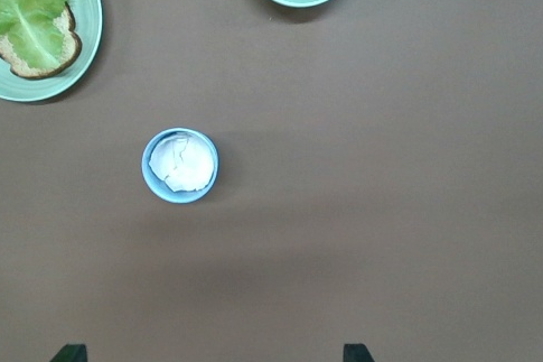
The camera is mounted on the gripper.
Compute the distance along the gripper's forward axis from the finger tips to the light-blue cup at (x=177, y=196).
336 millimetres
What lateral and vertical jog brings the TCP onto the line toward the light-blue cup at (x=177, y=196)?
67 millimetres left and 25 millimetres up
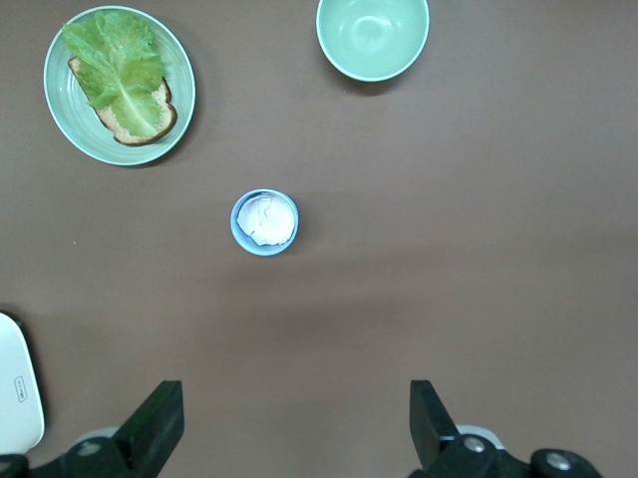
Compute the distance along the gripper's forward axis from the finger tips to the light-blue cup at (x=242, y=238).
336 millimetres
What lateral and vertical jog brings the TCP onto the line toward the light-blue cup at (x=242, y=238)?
92 millimetres left and 39 millimetres up
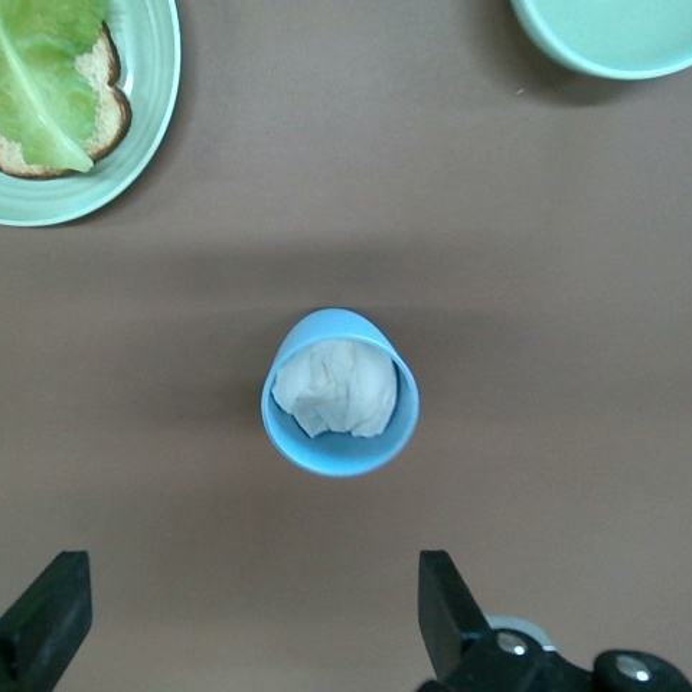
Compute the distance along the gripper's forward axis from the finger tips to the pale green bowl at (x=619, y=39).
160 millimetres
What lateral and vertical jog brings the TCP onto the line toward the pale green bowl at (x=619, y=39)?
190 millimetres right and 221 millimetres up
